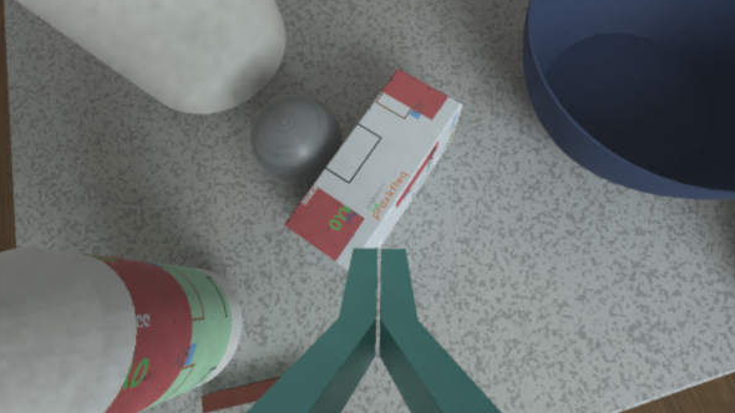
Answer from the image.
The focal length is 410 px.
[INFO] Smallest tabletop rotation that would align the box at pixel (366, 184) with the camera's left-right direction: 56 deg
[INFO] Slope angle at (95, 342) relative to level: 58 deg
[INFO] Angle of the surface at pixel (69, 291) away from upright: 32 deg
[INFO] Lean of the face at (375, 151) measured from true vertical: 90 deg
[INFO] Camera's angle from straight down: 13 deg
